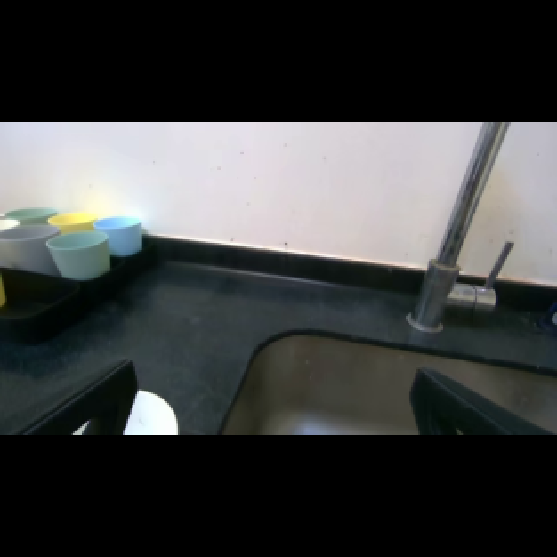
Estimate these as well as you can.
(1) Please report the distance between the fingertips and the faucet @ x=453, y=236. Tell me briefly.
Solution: Around 12.9 in, I'd say.
